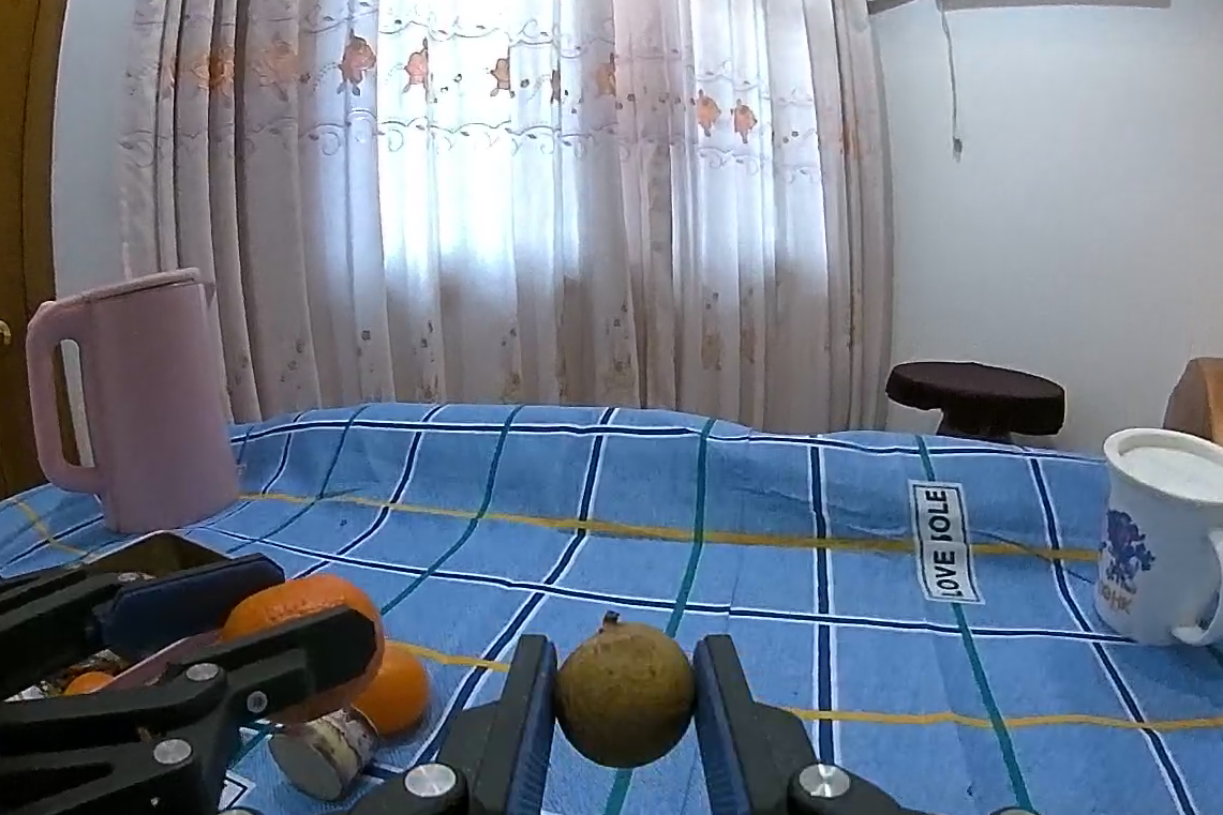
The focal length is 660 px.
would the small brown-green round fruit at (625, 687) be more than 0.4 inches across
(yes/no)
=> yes
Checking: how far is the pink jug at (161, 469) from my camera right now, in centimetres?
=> 45.7 centimetres
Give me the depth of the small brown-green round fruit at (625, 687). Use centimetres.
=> 10.8 centimetres
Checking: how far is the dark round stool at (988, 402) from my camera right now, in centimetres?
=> 172.5 centimetres
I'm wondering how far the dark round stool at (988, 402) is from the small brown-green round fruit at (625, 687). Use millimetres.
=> 1975 millimetres
